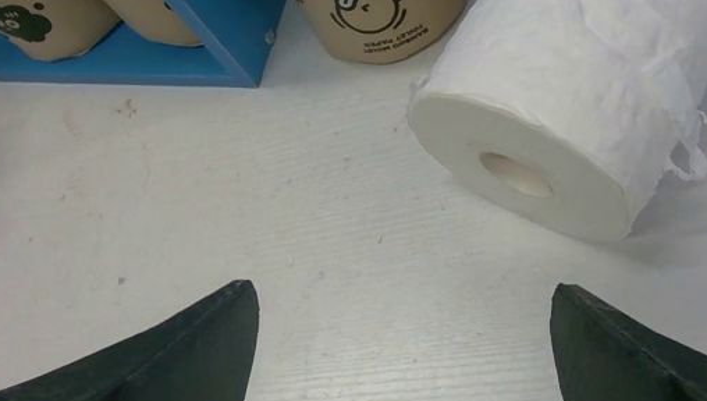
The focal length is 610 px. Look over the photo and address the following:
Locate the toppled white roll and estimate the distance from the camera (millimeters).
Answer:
(582, 82), 213 millimeters

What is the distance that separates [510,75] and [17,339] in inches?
13.49

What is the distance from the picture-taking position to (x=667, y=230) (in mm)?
281

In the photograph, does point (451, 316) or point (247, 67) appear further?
point (247, 67)

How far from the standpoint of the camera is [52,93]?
0.471 metres

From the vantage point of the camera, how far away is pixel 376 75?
37.7 cm

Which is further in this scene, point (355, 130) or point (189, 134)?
point (189, 134)

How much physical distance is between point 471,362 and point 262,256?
0.444 ft

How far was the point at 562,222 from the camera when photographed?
0.279 meters

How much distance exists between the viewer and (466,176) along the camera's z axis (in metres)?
0.301

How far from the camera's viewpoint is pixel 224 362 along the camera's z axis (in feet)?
0.414

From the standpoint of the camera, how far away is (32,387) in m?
0.087

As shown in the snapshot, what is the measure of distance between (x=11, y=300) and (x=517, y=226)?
1.057 ft

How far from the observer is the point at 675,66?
0.218 m

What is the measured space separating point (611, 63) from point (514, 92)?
3.8 cm

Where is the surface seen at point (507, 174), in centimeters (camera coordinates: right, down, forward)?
(7.1, -1.2, 27.3)

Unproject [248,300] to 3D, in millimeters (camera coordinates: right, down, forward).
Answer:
(-24, 24, 146)

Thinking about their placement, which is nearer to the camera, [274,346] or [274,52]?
[274,346]
